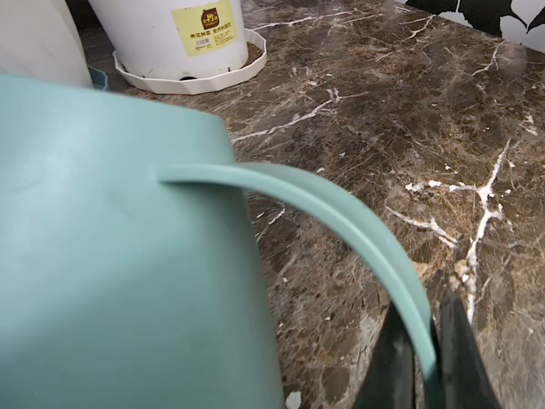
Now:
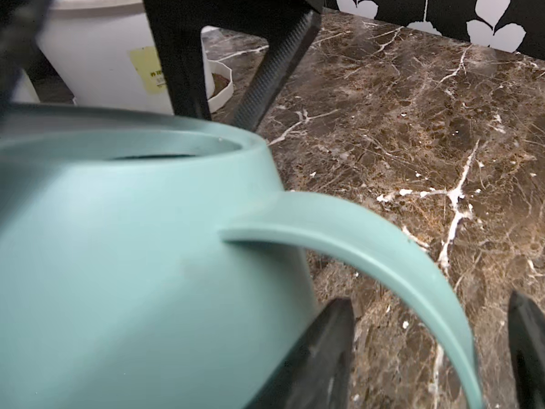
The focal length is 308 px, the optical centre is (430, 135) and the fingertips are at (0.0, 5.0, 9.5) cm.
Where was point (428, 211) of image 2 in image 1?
[456, 206]
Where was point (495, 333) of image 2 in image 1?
[523, 340]
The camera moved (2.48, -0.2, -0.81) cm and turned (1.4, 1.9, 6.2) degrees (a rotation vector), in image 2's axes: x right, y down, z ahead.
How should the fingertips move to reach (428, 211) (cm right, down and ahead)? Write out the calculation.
Same point in image 1: (456, 206)
Lens distortion: small
With the camera's turn undone = (456, 206) rotated by (-1.4, -1.9, -6.2) degrees = (454, 211)
Shift in x = 454 − 428 = 26 px
Pixels from centre = 454 − 430 = 24 px
Depth = (focal length × move right − pixels from centre × move ahead) ÷ shift = (308 × 2.48 − 24 × (-0.81)) ÷ 26 = (763.84 − (-19.44)) ÷ 26 = 783.28 ÷ 26 = 30.1 cm
Right of the camera ≈ -0.2 cm
Down from the camera ≈ 6.9 cm
Offset = (right, down, depth) − fingertips = (-0.2, 6.9, 30.1) − (0.0, 5.0, 9.5) = (-0.2, 1.9, 20.6) cm
Would closing now pinch that exact spot? no
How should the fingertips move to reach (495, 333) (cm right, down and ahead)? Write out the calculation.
Same point in image 1: (523, 340)
Lens distortion: small
With the camera's turn undone = (523, 340) rotated by (-1.4, -1.9, -6.2) degrees = (535, 338)
Shift in x = 535 − 495 = 40 px
Pixels from centre = 535 − 430 = 105 px
Depth = (focal length × move right − pixels from centre × move ahead) ÷ shift = (308 × 2.48 − 105 × (-0.81)) ÷ 40 = (763.84 − (-85.05)) ÷ 40 = 848.89 ÷ 40 = 21.2 cm
Right of the camera ≈ 4.5 cm
Down from the camera ≈ 12.8 cm
Offset = (right, down, depth) − fingertips = (4.5, 12.8, 21.2) − (0.0, 5.0, 9.5) = (4.5, 7.8, 11.7) cm
Would closing now pinch that exact spot? no
